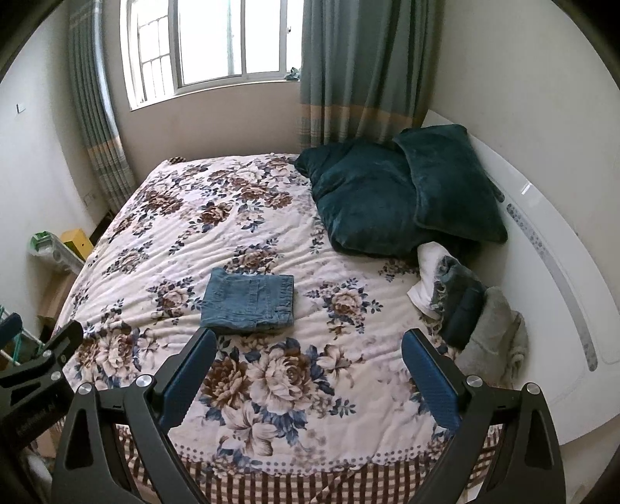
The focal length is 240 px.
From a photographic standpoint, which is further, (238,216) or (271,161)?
(271,161)

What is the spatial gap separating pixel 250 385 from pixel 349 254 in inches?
22.23

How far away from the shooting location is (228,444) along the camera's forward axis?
44.7cm

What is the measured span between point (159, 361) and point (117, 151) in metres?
1.85

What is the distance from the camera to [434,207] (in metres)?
0.71

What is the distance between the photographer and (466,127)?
916 millimetres

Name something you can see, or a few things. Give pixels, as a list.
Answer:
- white headboard (550, 248)

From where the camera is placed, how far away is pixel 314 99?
125.7 centimetres

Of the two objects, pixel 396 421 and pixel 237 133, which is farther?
pixel 237 133

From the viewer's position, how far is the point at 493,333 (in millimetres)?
529

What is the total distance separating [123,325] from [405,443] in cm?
94.8

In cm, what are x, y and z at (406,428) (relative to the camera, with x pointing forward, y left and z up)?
(48.0, -25.7, -43.6)

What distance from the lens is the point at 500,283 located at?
705 mm

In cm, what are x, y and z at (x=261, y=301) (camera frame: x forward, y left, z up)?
(70.4, 14.0, -11.4)

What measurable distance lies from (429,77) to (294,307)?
1.66m

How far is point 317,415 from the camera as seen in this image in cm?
52.0

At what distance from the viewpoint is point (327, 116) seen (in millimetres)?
1344
